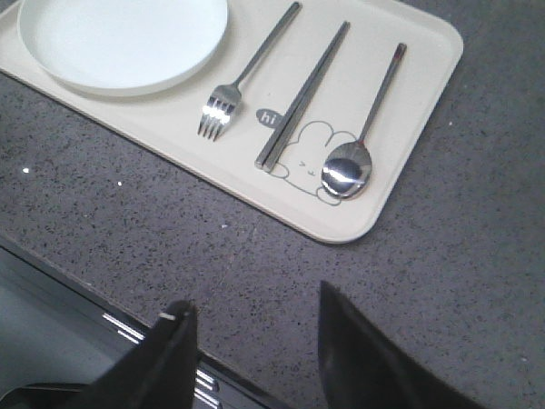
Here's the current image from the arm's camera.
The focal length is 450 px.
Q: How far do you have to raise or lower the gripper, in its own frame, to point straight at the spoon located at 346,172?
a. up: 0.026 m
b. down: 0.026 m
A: b. down: 0.026 m
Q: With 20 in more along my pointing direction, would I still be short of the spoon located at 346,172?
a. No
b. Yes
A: a. No
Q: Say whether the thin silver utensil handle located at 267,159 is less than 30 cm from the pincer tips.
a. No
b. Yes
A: b. Yes
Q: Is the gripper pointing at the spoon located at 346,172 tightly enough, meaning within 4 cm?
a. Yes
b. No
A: b. No
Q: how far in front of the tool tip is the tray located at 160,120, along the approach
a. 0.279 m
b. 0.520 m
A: a. 0.279 m
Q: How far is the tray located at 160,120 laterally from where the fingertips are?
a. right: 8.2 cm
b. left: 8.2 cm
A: b. left: 8.2 cm
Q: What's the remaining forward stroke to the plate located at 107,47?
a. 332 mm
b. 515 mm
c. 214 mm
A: a. 332 mm
